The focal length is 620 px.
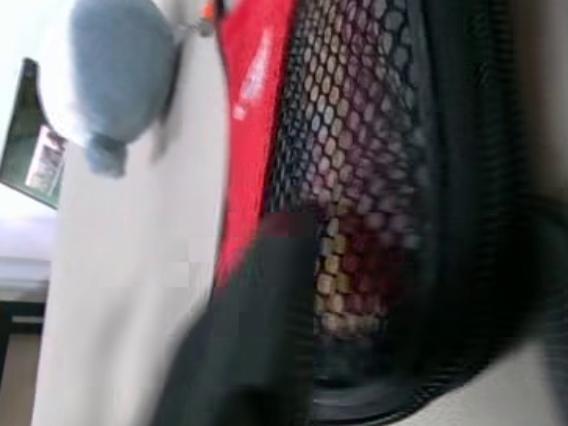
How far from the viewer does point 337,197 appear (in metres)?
0.106

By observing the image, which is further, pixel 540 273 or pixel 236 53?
pixel 236 53

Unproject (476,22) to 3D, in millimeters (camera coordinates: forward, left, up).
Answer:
(87, -28, 28)

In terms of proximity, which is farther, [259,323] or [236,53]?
[236,53]

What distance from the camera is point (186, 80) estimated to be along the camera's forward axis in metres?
0.324

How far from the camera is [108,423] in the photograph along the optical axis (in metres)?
0.376

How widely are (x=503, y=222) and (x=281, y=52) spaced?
7.7 centimetres

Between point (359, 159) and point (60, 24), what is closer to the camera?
point (359, 159)

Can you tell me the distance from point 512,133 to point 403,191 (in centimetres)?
1.8

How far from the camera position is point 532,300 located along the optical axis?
0.084m

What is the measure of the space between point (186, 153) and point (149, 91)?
1.90 inches

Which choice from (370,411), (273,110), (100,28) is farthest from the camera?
(100,28)

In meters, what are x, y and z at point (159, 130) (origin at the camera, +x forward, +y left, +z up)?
(0.361, 0.070, 0.048)

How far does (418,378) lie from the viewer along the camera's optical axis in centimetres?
9.1

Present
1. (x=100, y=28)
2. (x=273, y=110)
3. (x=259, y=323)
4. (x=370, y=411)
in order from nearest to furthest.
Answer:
1. (x=259, y=323)
2. (x=370, y=411)
3. (x=273, y=110)
4. (x=100, y=28)

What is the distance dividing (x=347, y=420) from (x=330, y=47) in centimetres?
6.6

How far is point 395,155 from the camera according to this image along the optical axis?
3.62 inches

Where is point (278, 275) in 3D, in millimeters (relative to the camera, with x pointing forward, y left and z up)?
(75, 0, -7)

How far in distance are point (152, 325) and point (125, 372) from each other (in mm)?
51

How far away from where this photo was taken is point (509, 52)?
0.292 feet

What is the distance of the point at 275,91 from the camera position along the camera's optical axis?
0.470 feet

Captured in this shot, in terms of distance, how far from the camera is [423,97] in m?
0.086

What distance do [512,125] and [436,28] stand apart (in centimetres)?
1.8
